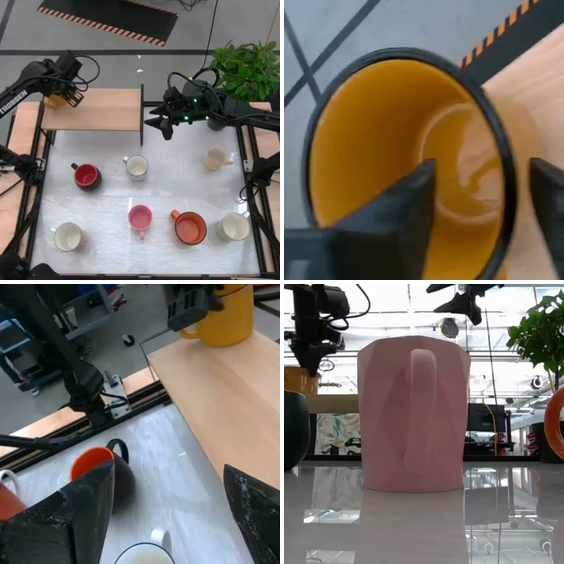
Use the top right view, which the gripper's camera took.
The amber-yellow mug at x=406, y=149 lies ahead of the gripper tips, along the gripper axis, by 7.1 cm.
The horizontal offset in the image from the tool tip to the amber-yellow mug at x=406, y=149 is 4.5 cm to the left.
